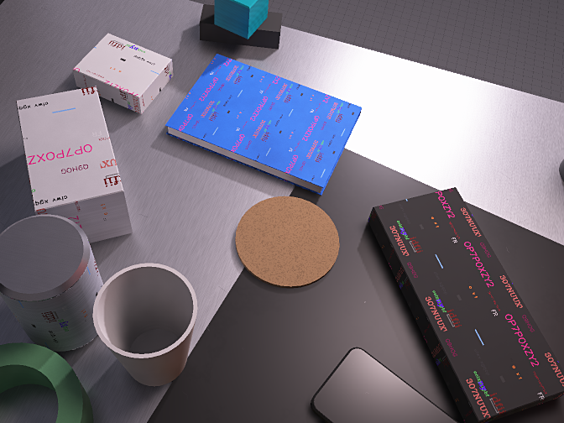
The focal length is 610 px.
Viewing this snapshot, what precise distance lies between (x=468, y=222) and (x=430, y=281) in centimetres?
8.2

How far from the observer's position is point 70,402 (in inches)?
18.01

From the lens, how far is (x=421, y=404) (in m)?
0.520

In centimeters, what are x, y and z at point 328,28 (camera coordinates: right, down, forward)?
(16.7, -65.5, 220.3)

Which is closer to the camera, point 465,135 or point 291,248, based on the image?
point 291,248

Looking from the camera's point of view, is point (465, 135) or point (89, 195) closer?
point (89, 195)

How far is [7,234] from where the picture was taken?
46.0cm

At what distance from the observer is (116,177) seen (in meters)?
0.543

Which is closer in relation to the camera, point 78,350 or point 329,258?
point 78,350

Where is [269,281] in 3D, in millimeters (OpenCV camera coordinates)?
(-11, 66, 575)

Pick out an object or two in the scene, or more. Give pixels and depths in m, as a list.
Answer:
- coaster (287, 242): 0.600 m
- box (73, 162): 0.548 m

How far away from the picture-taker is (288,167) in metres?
0.637

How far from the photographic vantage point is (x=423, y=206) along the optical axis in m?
0.611

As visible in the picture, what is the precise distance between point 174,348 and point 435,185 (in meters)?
0.354

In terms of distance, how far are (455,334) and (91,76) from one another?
459 mm

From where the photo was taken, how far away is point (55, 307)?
45.4 centimetres

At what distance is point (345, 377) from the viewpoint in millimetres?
527

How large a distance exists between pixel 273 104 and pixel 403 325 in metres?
0.280
